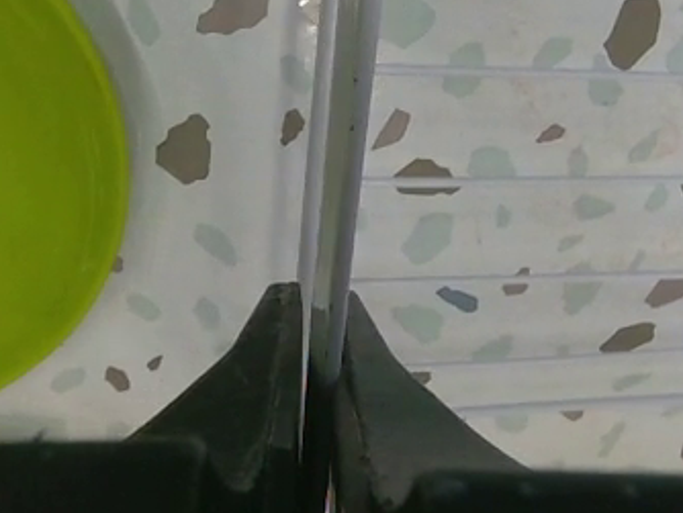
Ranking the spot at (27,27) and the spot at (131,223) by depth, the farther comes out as the spot at (131,223).
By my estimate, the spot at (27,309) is 212 mm from the camera.
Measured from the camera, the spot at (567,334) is 278 mm away.
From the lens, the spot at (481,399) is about 286 mm away.
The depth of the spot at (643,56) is 227 mm.
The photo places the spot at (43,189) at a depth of 197 mm.
